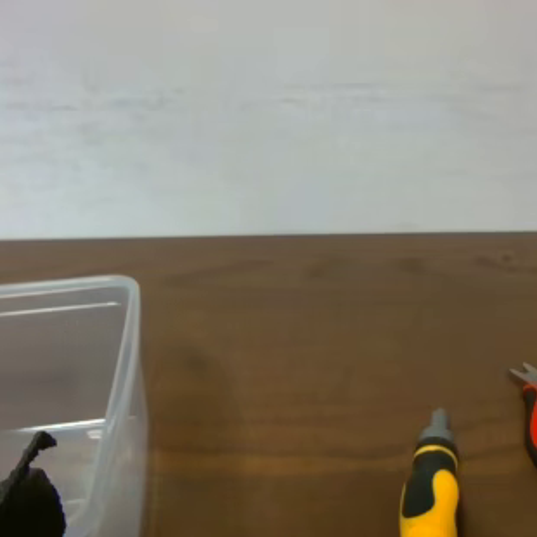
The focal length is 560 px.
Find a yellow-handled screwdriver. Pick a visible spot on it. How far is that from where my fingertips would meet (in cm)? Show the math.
Where the fingertips would meet: pixel (322, 516), depth ~ 9.5 cm
Yellow-handled screwdriver: pixel (430, 491), depth ~ 27.3 cm
Ahead = object depth - fingertip depth = 27.3 - 9.5 = 17.8 cm
Right of the fingertips ~ 5.2 cm
Down from the fingertips ~ 5.3 cm
Distance = sqrt(ahead**2 + right**2 + down**2) = sqrt(17.8**2 + 5.2**2 + 5.3**2) = 19.3 cm
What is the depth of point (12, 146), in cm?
55.5
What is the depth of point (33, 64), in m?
0.514
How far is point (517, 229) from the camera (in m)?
0.615
